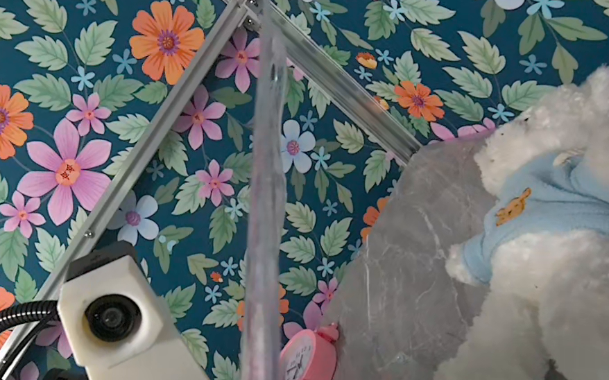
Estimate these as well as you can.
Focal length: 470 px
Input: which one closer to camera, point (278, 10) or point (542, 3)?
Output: point (542, 3)
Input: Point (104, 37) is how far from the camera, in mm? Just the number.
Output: 728
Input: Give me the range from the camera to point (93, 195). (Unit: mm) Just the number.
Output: 706
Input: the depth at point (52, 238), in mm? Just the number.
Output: 680
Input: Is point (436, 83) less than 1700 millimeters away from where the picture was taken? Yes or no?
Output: Yes
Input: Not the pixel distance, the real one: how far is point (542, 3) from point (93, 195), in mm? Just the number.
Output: 620
